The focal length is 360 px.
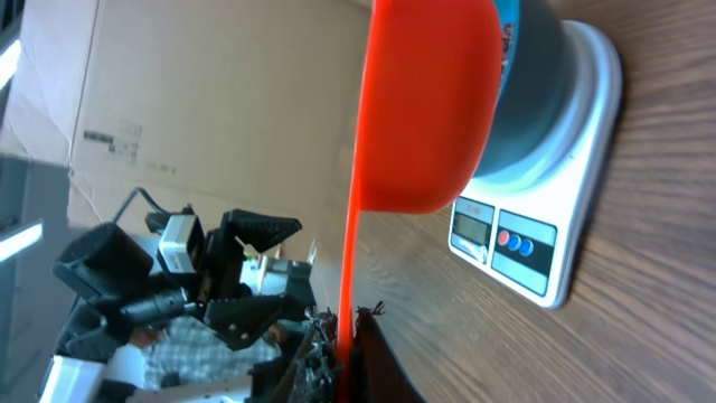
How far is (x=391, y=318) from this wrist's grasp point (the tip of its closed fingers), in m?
0.48

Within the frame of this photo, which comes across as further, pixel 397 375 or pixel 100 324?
pixel 100 324

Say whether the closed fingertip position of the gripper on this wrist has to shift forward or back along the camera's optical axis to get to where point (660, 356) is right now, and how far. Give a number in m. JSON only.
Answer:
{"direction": "forward", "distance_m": 0.107}

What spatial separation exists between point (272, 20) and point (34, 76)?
59.5 centimetres

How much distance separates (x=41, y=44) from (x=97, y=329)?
2.760 ft

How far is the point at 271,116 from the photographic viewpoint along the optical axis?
3.358 ft

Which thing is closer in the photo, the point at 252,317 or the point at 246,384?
the point at 252,317

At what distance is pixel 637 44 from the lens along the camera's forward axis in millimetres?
253

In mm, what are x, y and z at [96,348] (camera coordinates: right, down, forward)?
(-298, 172, 415)

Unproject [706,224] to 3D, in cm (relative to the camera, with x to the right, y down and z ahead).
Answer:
(18.9, 1.3, 19.4)

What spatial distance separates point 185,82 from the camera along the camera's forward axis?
3.088 feet

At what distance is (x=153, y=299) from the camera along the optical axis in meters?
0.38

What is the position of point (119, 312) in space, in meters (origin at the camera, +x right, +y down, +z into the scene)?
(-0.258, 0.124, 0.394)

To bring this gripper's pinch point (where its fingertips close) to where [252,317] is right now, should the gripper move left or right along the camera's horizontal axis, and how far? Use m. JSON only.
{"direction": "left", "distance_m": 0.097}

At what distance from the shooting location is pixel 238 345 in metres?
0.35

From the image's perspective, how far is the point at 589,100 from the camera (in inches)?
9.68

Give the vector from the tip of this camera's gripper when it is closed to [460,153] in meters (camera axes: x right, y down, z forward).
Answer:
(0.028, -0.047, 0.002)

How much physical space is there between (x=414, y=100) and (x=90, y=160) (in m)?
1.11

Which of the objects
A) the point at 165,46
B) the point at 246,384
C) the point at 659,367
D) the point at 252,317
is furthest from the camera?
the point at 165,46

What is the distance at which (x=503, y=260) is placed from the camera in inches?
12.36

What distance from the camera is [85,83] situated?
2.939ft

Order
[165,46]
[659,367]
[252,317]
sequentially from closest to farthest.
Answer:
[659,367] < [252,317] < [165,46]

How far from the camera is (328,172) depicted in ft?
3.65

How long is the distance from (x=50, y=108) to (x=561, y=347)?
3.802 ft

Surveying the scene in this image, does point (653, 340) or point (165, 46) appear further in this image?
point (165, 46)

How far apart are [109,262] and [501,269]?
373mm

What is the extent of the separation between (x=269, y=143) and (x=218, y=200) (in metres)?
0.22
